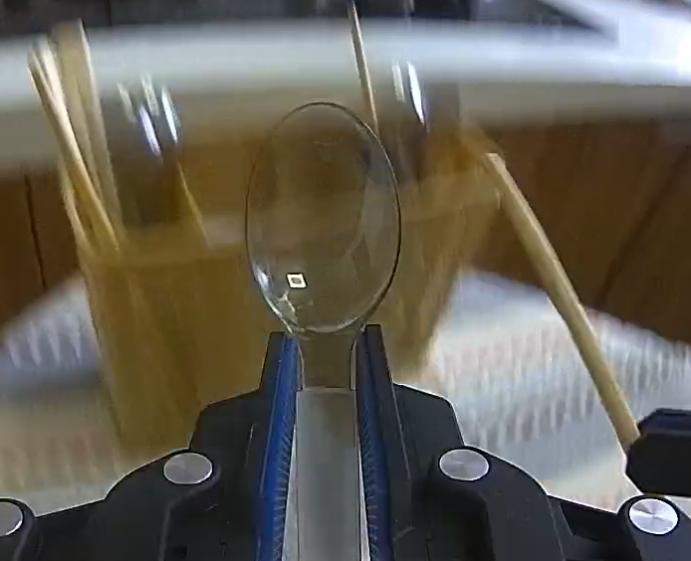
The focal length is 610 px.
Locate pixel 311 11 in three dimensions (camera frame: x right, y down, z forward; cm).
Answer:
(-3.1, -24.3, 51.7)

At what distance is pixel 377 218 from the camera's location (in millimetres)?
143

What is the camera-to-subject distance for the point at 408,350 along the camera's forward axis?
34.0 cm

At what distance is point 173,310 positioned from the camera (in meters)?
0.23

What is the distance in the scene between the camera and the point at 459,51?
504 mm

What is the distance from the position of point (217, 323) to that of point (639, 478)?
17.0 cm

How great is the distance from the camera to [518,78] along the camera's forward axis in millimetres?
503

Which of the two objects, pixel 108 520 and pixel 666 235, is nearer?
pixel 108 520

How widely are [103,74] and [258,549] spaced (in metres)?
0.36

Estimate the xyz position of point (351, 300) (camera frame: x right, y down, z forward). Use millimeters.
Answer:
(1, 5, 137)

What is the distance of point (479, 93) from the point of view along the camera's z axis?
0.50 meters

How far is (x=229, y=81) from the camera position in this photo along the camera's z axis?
1.267 feet

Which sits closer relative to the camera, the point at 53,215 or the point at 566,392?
the point at 566,392

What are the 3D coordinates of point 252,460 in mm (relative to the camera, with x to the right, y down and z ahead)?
(-13, 26, 85)

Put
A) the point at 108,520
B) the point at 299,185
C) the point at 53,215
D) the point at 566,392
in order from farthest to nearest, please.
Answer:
1. the point at 53,215
2. the point at 566,392
3. the point at 299,185
4. the point at 108,520

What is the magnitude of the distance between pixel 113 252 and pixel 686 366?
0.40 m

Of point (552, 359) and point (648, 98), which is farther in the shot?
point (648, 98)

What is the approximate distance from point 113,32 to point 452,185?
0.31 m

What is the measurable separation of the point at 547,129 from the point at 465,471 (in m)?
0.59

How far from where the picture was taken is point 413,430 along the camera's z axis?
0.09 meters

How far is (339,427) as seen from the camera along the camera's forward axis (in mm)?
125

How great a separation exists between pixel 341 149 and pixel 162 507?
99 millimetres

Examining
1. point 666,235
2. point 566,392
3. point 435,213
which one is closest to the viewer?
point 435,213
